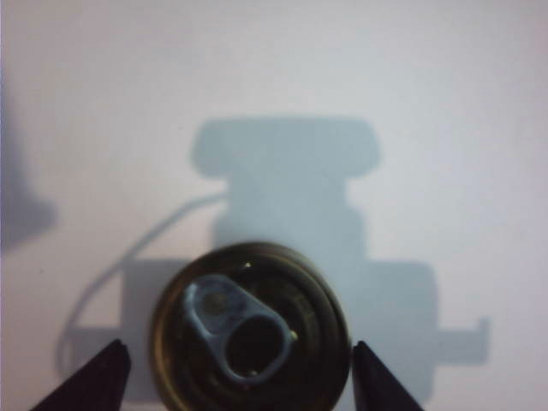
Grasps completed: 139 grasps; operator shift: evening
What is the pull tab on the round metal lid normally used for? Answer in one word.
Opening
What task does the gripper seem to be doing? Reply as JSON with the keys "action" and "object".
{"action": "grasp", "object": "can"}
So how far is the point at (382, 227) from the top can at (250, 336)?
About 9.5 cm, straight-line.
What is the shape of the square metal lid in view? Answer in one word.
Round
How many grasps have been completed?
139 grasps
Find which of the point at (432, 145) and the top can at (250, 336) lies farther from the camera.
Probably the point at (432, 145).
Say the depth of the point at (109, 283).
About 18.0 cm from the camera.
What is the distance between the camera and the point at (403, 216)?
Somewhere near 17.9 cm.
